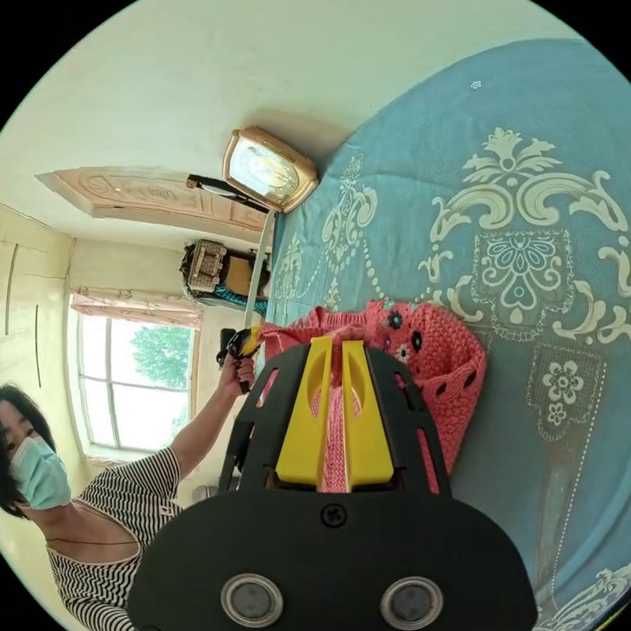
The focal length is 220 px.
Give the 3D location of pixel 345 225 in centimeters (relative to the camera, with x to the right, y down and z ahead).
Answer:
(5.9, -19.0, 44.3)

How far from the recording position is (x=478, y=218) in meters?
0.18

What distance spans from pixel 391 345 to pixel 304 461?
21.3cm

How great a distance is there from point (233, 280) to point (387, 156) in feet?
6.47

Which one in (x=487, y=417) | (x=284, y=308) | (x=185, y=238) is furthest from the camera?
(x=185, y=238)

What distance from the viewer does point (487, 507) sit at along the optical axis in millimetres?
102

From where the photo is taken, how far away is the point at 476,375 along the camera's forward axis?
0.14 meters

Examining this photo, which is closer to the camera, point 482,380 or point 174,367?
point 482,380

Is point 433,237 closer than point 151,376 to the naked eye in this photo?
Yes

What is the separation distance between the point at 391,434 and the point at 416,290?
0.724 ft

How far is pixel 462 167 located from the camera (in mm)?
199

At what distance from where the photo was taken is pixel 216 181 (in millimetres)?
874

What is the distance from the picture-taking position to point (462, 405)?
5.57 inches

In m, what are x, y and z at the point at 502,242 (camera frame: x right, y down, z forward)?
(0.171, -0.075, 0.155)

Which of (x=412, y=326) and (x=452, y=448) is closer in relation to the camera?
(x=452, y=448)

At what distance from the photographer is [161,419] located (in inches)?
100.11

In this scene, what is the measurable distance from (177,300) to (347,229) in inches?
99.86

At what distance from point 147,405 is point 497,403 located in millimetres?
3639

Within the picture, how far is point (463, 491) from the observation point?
0.423 feet

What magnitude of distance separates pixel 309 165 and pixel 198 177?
60.8 cm

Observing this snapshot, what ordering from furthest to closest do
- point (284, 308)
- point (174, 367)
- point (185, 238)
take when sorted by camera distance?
point (174, 367) > point (185, 238) > point (284, 308)

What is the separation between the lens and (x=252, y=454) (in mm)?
60

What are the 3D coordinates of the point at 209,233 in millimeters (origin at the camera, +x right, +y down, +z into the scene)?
(-872, -689, 1662)
